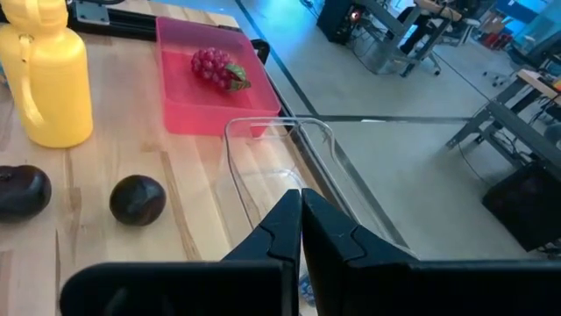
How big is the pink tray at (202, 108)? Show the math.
Physical size ≈ 19.1 cm
Edges: (160, 78), (264, 70)
Size in the image = √((264 - 160)² + (78 - 70)²) = 104 px
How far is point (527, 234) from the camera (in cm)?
204.7
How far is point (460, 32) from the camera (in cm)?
352.3
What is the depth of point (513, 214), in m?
2.10
